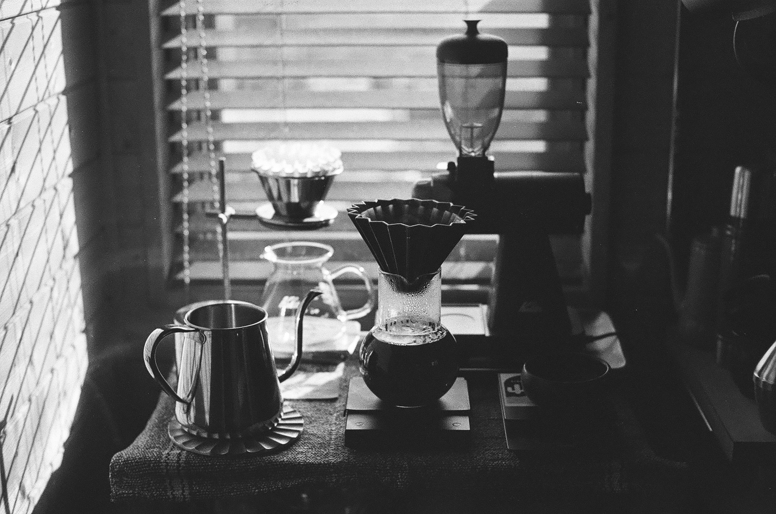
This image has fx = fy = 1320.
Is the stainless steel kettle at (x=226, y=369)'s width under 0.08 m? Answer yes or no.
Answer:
No
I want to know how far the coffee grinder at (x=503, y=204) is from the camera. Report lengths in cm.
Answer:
The camera is 151.6 cm from the coffee grinder at (x=503, y=204).
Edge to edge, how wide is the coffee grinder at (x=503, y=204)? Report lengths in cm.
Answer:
Just about 19.5 cm.
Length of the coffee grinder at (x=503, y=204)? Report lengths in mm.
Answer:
About 391 mm, I think.
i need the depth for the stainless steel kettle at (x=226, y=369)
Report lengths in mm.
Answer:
Roughly 1377 mm.
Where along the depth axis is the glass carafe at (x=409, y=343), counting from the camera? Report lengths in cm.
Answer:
I'd estimate 141.3 cm.
